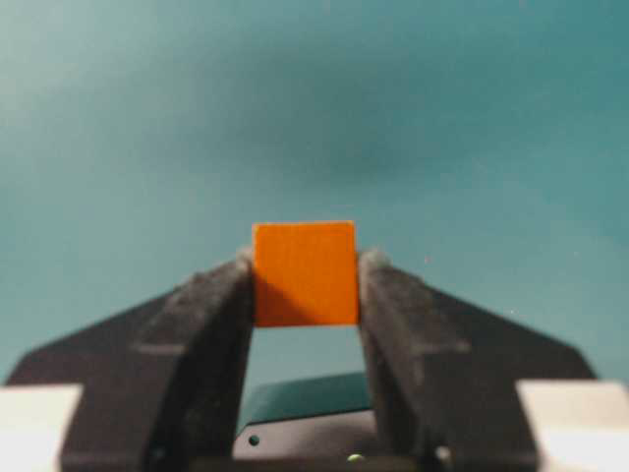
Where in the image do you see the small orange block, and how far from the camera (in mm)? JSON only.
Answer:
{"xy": [305, 272], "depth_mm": 146}

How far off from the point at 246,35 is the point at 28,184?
13.7 cm

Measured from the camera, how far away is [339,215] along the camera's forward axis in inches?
12.64

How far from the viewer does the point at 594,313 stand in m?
0.308

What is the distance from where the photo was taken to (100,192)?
0.331 meters

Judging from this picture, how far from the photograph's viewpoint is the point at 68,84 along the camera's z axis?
1.106ft

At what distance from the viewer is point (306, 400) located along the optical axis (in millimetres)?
314

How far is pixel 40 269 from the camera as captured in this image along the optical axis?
32.9 centimetres

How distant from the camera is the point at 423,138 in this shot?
1.055 feet

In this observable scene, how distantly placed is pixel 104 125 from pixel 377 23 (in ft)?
0.496

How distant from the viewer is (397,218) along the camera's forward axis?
0.319 metres

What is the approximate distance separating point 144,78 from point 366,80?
115 millimetres

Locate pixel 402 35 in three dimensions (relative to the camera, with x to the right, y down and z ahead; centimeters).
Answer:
(4.7, -10.7, 32.6)

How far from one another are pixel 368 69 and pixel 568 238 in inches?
5.14

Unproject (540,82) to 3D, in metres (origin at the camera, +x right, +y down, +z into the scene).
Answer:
(0.115, -0.082, 0.319)
